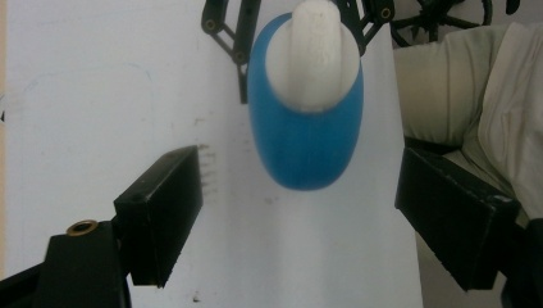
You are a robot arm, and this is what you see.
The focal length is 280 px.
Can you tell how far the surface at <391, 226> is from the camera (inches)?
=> About 12 in
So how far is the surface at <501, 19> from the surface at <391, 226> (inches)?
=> About 41 in
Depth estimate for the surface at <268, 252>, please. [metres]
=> About 0.32 m
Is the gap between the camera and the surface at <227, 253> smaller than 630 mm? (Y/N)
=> Y
